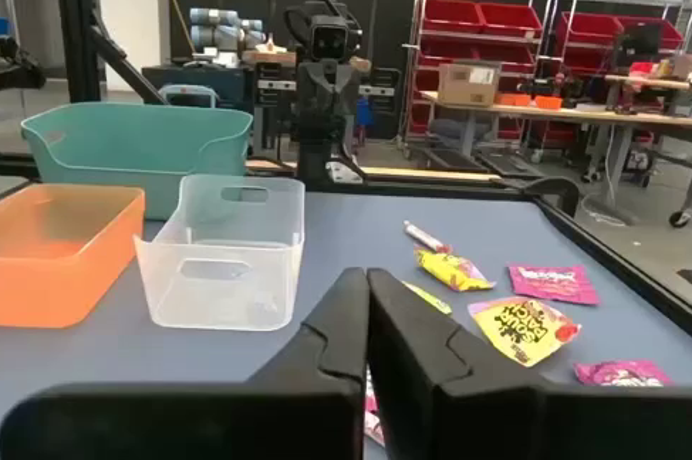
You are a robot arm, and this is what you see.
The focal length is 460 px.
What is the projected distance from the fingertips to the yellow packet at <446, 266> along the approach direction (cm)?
~34.1 centimeters

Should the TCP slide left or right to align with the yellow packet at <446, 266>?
Right

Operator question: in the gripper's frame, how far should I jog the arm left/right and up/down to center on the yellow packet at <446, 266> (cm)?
Right: 11.8 centimeters, down: 17.5 centimeters

